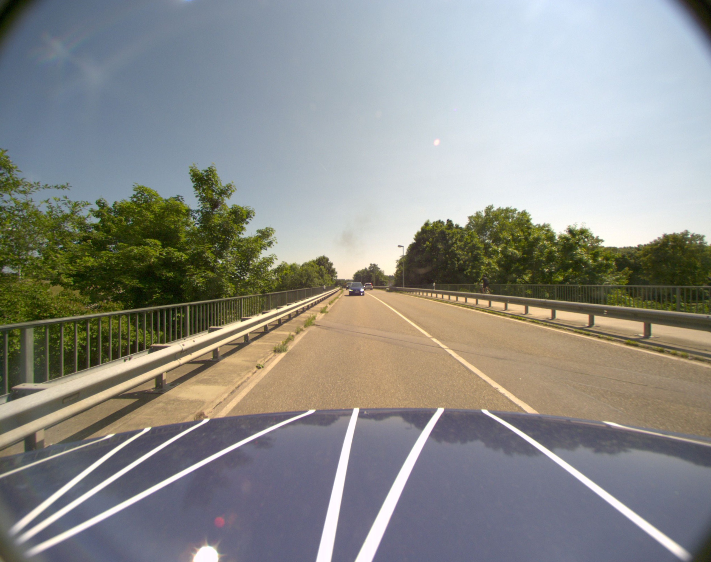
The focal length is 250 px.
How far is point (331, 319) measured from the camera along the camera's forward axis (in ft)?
36.6

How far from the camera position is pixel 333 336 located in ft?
25.0

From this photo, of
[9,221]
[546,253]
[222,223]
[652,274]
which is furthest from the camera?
[652,274]

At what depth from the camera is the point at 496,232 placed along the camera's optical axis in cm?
4760

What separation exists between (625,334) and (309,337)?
8.41m

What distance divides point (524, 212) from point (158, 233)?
53042 millimetres

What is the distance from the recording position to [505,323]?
338 inches

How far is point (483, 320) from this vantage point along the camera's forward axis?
364 inches

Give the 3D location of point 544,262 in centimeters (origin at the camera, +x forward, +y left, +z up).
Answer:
(1934, -1450, 162)

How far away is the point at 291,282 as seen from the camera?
48.3 m

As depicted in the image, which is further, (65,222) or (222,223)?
(222,223)

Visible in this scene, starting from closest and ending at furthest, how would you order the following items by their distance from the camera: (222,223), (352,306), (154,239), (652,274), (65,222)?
(65,222) < (154,239) < (222,223) < (352,306) < (652,274)

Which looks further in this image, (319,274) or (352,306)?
(319,274)

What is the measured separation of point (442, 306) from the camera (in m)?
14.3

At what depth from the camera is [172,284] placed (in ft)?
27.4

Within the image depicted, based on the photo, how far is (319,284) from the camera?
4893 cm

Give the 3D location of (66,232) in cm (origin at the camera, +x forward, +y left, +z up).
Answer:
(387, 450, 79)

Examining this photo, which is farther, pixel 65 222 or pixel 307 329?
pixel 307 329

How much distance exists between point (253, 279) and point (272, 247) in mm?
1659

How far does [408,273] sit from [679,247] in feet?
156

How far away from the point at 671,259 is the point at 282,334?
227 feet

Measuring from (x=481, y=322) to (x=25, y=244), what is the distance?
1087 centimetres

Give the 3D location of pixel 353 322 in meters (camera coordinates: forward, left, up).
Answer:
(9.81, 0.11, -1.52)
